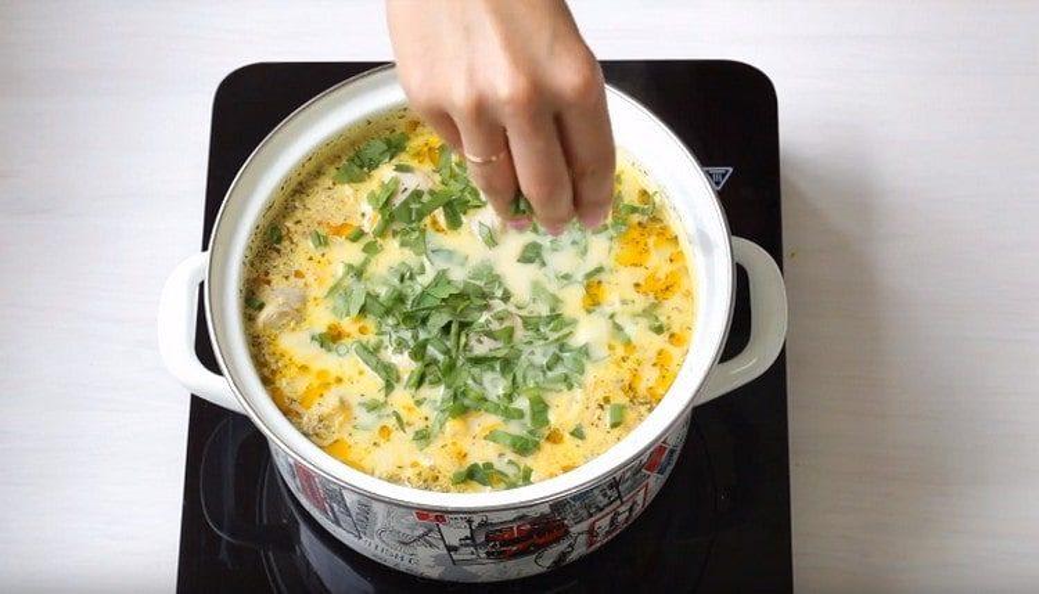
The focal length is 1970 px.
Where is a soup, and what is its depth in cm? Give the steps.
Pixel: (457, 319)
Endpoints: (245, 277), (682, 356)
Span in pixels = √((682 − 245)² + (356 − 277)²) = 444 px
True span ≈ 20.1 cm
Depth = focal length × true span ÷ span in pixels = 1970 × 20.1 ÷ 444 = 89.2 cm
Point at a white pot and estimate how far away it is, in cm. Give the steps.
Pixel: (514, 511)
Endpoints: (160, 339), (752, 378)
Span in pixels = √((752 − 160)² + (378 − 339)²) = 593 px
True span ≈ 26.4 cm
Depth = focal length × true span ÷ span in pixels = 1970 × 26.4 ÷ 593 = 87.7 cm
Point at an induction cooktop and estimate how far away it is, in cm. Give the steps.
Pixel: (709, 467)
Endpoints: (186, 471), (747, 330)
Span in pixels = √((747 − 186)² + (471 − 330)²) = 578 px
True span ≈ 28.1 cm
Depth = focal length × true span ÷ span in pixels = 1970 × 28.1 ÷ 578 = 95.8 cm
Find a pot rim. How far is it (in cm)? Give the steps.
Pixel: (499, 496)
Endpoints: (216, 359), (715, 363)
Span in pixels = √((715 − 216)² + (363 − 359)²) = 499 px
True span ≈ 20.7 cm
Depth = focal length × true span ÷ span in pixels = 1970 × 20.7 ÷ 499 = 81.7 cm
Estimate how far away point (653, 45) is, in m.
1.092
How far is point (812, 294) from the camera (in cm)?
101.8
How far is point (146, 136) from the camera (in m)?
1.070
